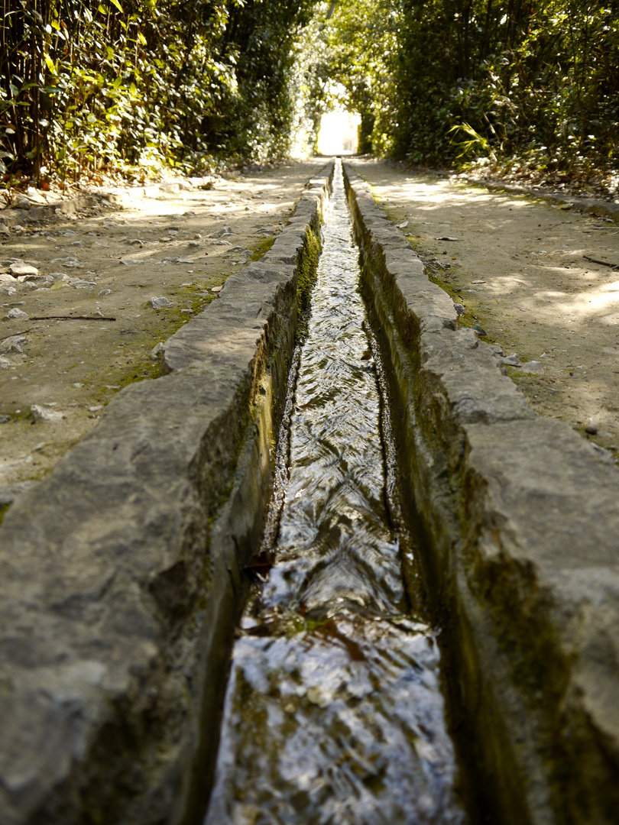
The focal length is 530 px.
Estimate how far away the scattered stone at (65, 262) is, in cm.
359.0
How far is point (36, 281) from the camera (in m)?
3.186
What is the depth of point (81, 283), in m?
3.186
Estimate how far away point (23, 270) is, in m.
3.271
